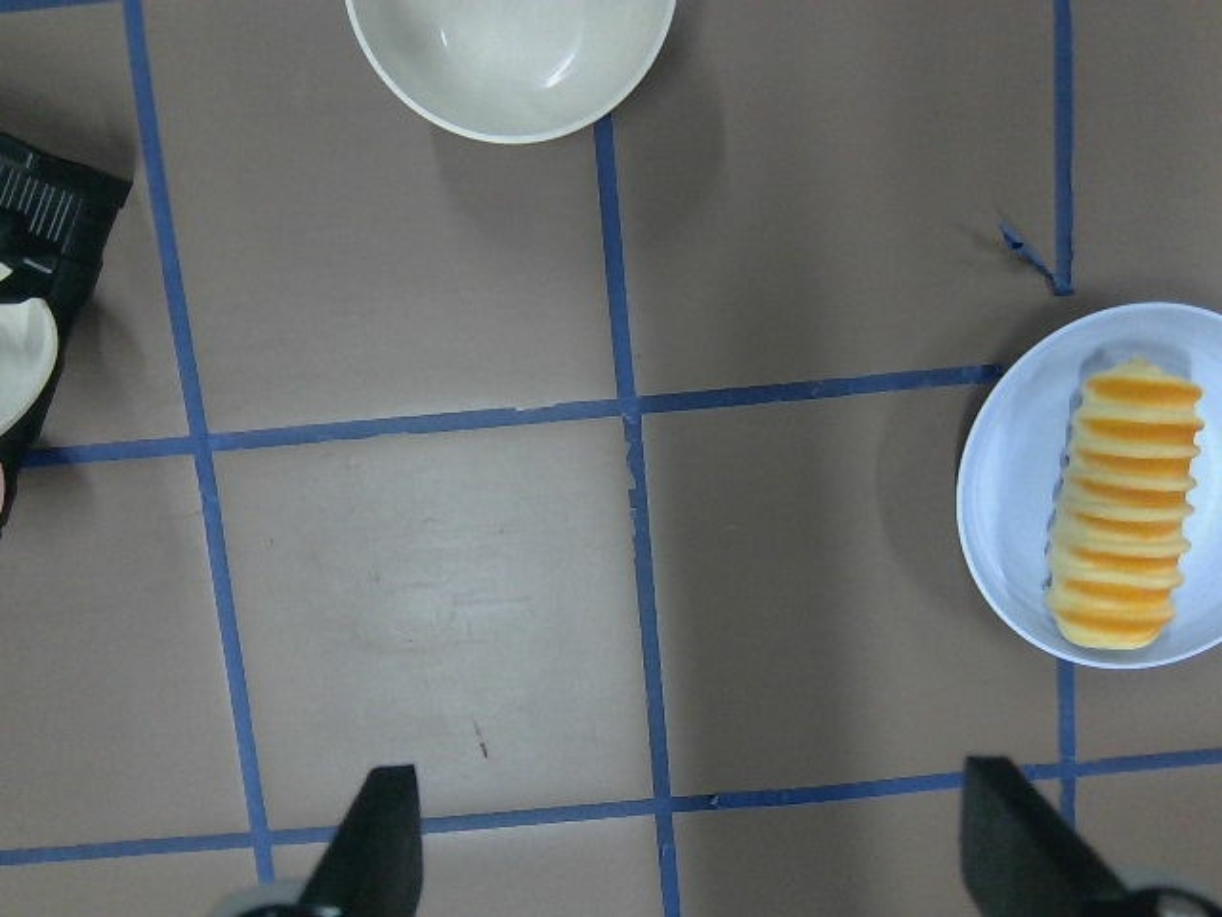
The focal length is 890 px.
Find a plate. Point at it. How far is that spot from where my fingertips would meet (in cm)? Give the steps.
Where the fingertips would meet: at (684, 779), depth ~ 16.0 cm
Plate: at (1016, 440), depth ~ 48.8 cm
Ahead = object depth - fingertip depth = 48.8 - 16.0 = 32.8 cm
Right of the fingertips ~ 20.8 cm
Down from the fingertips ~ -6.9 cm
Distance = sqrt(ahead**2 + right**2 + down**2) = sqrt(32.8**2 + 20.8**2 + (-6.9)**2) = 39.4 cm
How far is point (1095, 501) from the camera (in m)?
0.462
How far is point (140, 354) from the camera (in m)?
0.483
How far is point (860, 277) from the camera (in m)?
0.478
